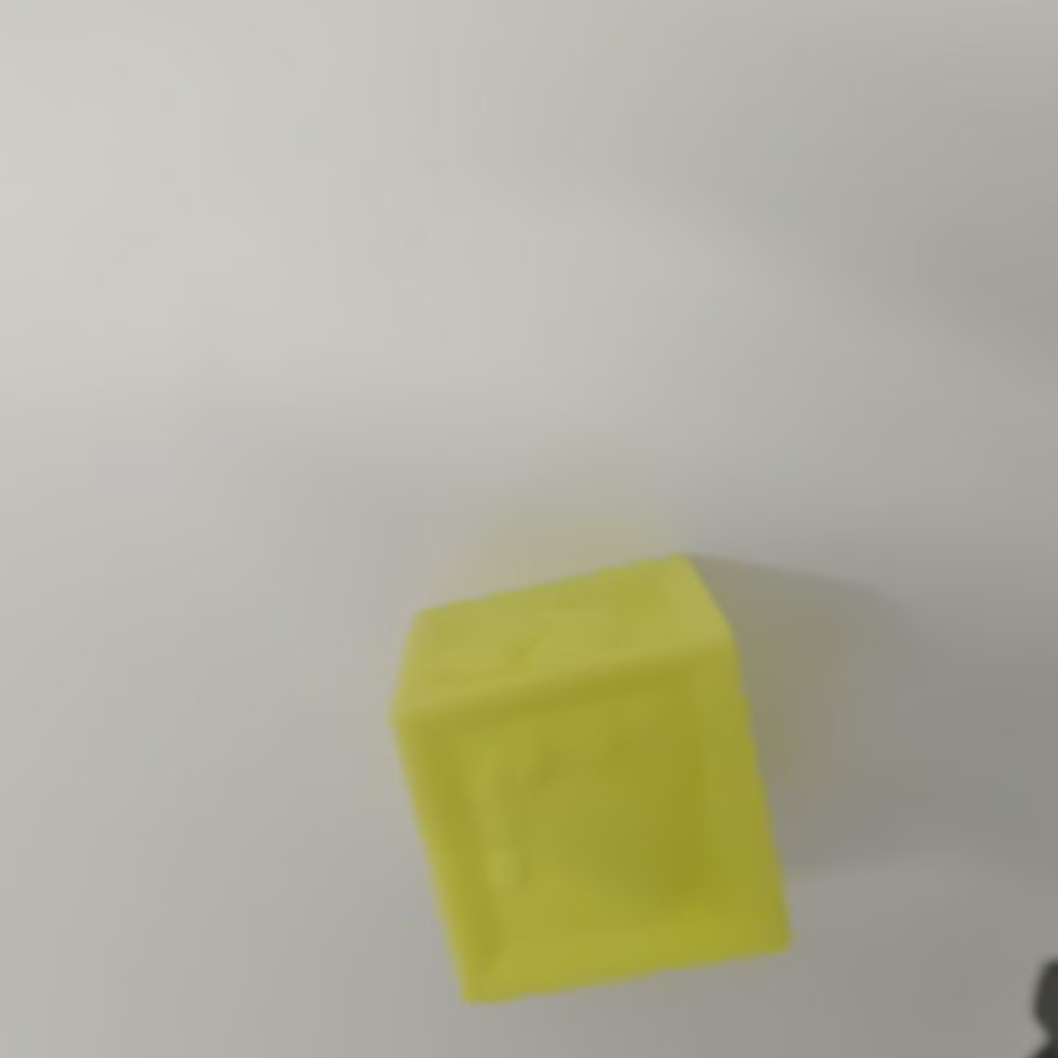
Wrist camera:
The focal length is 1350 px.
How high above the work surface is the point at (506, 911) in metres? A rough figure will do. Around 0.05 meters
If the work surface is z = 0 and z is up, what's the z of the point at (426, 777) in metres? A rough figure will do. Around 0.05 meters
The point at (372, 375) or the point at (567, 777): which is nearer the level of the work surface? The point at (372, 375)
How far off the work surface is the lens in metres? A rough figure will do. Around 0.25 meters
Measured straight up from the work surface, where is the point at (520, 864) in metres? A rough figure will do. Around 0.05 meters
